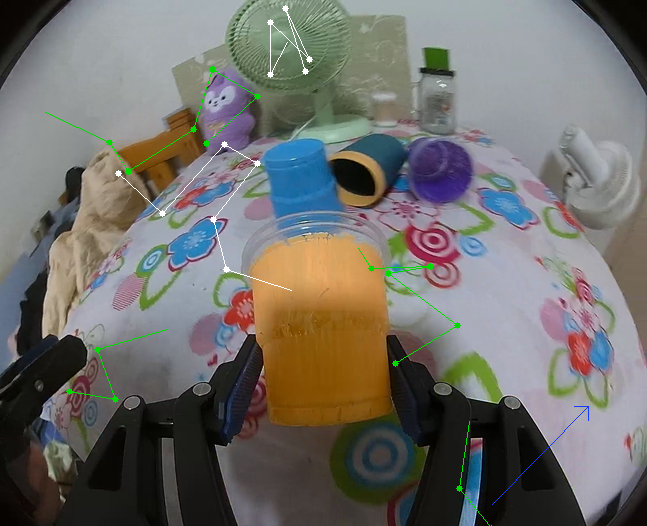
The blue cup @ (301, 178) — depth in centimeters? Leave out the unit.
19
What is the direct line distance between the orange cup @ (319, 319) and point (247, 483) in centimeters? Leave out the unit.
11
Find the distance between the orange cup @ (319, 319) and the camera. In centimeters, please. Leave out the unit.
9
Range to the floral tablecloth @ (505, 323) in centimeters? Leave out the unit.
14
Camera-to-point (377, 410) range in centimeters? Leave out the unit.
8
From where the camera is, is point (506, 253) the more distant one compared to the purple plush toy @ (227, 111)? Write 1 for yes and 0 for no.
0
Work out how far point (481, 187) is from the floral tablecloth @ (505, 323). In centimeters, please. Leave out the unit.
20
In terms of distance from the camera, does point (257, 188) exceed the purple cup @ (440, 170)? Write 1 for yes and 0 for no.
1
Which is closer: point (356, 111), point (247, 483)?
point (247, 483)
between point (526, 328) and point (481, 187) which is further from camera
point (481, 187)
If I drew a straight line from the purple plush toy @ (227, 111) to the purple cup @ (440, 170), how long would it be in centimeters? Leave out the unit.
47
